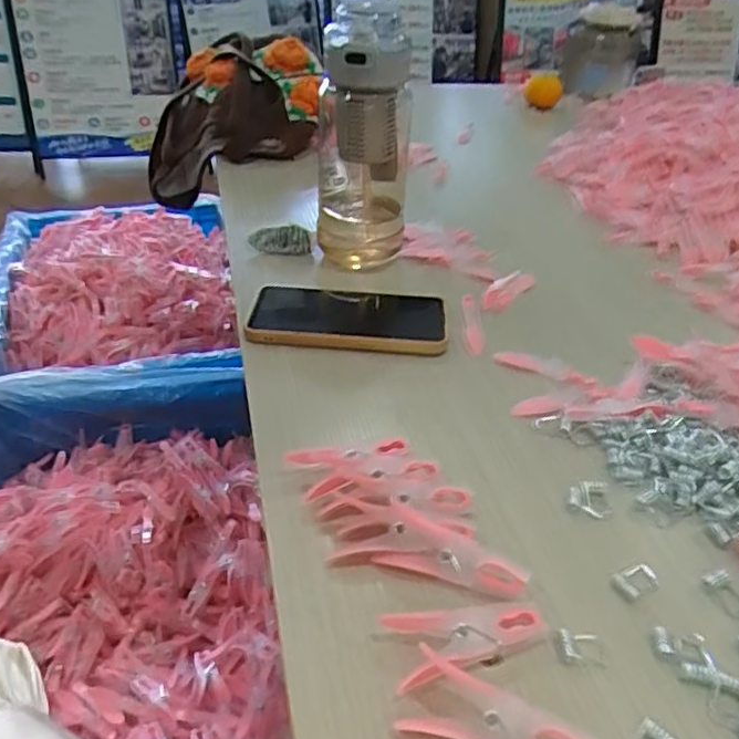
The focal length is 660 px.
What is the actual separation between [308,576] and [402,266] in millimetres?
341

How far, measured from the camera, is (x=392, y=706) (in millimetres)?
290

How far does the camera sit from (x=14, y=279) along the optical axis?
1.206 meters

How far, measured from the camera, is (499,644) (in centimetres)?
30.6

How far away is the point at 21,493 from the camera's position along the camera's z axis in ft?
2.815

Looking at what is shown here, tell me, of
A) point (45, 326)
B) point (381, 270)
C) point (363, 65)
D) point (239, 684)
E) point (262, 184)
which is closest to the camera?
point (363, 65)

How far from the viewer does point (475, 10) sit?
240.5 cm

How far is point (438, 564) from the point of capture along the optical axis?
1.121 ft

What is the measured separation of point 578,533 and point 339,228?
1.144 ft

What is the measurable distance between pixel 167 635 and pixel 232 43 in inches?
30.81

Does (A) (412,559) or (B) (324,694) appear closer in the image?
(B) (324,694)

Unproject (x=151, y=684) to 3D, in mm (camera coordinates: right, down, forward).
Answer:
(-232, 335, 705)

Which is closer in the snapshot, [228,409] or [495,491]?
[495,491]

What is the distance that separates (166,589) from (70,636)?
115 millimetres

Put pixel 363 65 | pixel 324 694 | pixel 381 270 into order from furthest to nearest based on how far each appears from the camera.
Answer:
pixel 381 270
pixel 363 65
pixel 324 694

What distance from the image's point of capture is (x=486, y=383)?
18.89 inches

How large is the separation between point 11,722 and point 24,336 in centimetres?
97.7

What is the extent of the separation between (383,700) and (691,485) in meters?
0.226

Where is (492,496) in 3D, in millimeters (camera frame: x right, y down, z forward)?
(73, 75, 392)

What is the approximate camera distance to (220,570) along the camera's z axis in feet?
2.668

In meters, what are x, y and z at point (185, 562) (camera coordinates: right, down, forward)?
(-0.236, 0.247, 0.849)

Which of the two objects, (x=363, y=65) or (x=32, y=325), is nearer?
(x=363, y=65)

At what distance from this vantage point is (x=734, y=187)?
0.737m
